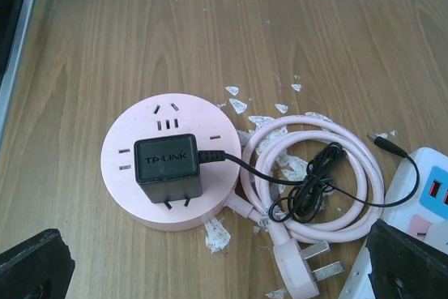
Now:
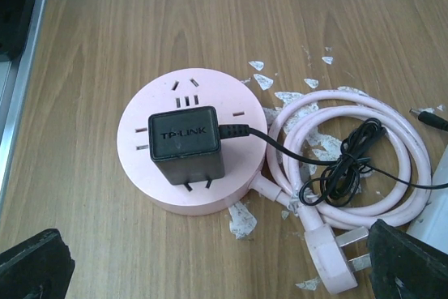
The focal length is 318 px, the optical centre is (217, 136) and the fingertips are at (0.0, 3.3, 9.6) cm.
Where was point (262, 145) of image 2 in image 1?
[236, 167]
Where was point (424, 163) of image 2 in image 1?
[378, 183]
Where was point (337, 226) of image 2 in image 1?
[302, 240]
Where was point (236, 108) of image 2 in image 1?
[213, 132]
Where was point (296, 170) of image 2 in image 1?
[266, 190]
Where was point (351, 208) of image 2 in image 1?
[315, 224]
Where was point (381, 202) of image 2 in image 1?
[342, 219]
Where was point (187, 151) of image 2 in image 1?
[169, 174]
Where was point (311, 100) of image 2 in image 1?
[281, 125]
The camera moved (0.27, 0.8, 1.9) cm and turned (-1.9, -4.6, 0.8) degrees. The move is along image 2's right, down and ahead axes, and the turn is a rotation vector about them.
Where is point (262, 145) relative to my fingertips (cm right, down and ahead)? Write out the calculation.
In image 1: (236, 167)
Lens distortion: small
With the camera's turn undone = (236, 167) rotated by (1.9, 4.6, -0.8) degrees = (262, 156)
Disparity in y = 156 − 145 = 11 px
Pixels from centre = 156 − 136 = 20 px
Depth = (focal length × move down − pixels from centre × move ahead) / disparity = (318 × 0.8 − 20 × 1.9) / 11 = (254.4 − 38) / 11 = 216.4 / 11 = 19.7 cm
Right of the camera = (x − centre x) × depth / focal length = (262 − 217) × 19.7 / 318 = 2.8 cm
Down from the camera = (y − centre y) × depth / focal length = (145 − 136) × 19.7 / 318 = 0.6 cm
From the fingertips = (right, down, depth) − fingertips = (2.8, 0.6, 19.7) − (0.0, 3.3, 9.6) = (2.8, -2.7, 10.1) cm
Between the fingers? no
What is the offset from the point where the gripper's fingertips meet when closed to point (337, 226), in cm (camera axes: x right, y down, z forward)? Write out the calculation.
In image 1: (302, 240)
Lens distortion: small
With the camera's turn undone = (302, 240) rotated by (1.9, 4.6, -0.8) degrees = (330, 230)
Disparity in x = 330 − 337 = -7 px, too small to triangulate
Depth ≈ 19.5 cm
Right of the camera = (x − centre x) × depth / focal length = (337 − 217) × 19.5 / 318 = 7.4 cm
Down from the camera = (y − centre y) × depth / focal length = (226 − 136) × 19.5 / 318 = 5.5 cm
From the fingertips = (right, down, depth) − fingertips = (7.4, 5.5, 19.5) − (0.0, 3.3, 9.6) = (7.4, 2.2, 9.9) cm
Between the fingers? no
